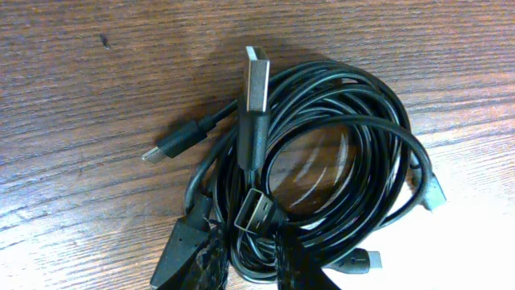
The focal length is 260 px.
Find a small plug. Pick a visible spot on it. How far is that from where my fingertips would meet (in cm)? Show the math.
Where the fingertips would meet: at (255, 237), depth: about 9.5 cm
Small plug: at (362, 260), depth: about 12.0 cm
Ahead = object depth - fingertip depth = 12.0 - 9.5 = 2.5 cm
Right of the fingertips: about 4.9 cm
Down from the fingertips: about 1.9 cm
Total distance = sqrt(ahead^2 + right^2 + down^2) = sqrt(2.5^2 + 4.9^2 + 1.9^2) = 5.8 cm
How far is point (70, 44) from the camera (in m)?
0.082
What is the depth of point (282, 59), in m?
0.104
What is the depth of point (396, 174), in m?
0.119
